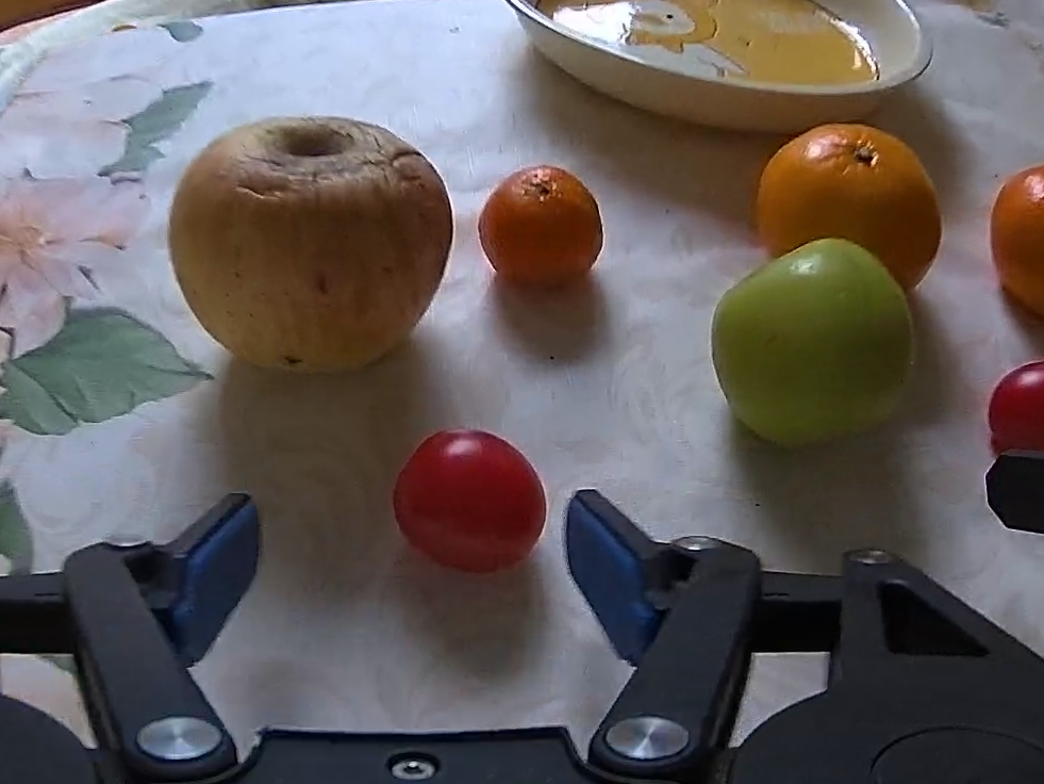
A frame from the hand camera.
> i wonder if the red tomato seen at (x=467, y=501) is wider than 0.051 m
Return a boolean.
false
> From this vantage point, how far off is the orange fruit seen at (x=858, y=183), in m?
0.191 m
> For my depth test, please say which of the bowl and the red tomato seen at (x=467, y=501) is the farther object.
the bowl
